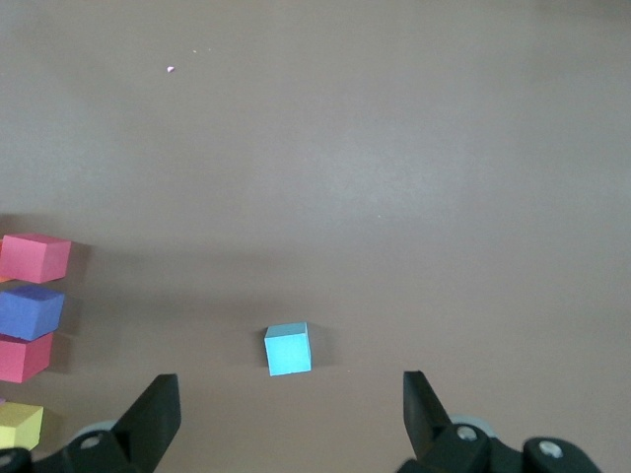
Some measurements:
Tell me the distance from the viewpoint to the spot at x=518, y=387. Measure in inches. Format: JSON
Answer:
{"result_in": 24.9}
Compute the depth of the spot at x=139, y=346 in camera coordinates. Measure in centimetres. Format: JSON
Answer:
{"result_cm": 61.4}
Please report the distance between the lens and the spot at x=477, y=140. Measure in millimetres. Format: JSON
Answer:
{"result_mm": 599}
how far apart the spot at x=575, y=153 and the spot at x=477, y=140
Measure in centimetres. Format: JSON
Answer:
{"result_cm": 16.0}
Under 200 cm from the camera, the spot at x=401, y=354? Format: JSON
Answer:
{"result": true}
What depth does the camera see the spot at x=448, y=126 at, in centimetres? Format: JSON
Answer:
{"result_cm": 59.6}
